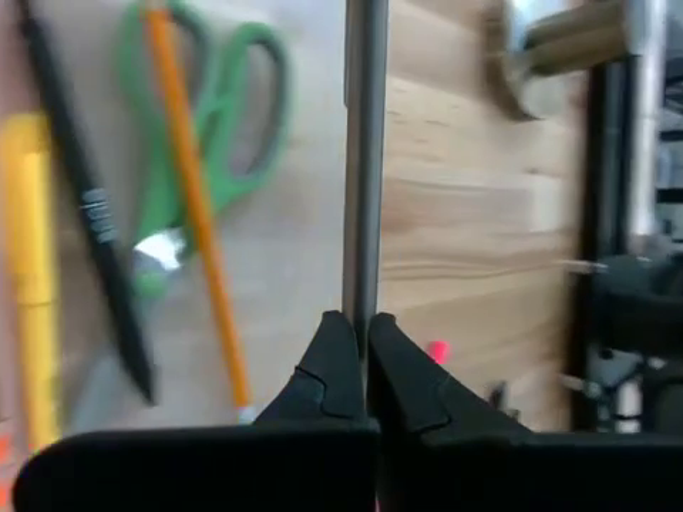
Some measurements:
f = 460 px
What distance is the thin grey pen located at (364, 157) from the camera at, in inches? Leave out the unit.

3.8

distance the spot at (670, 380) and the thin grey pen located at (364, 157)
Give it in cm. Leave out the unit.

43.9

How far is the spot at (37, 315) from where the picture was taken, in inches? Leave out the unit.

5.8

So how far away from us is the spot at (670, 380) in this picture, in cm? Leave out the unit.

40.7

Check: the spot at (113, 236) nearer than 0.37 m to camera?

yes

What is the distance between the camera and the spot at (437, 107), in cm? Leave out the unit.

29.3

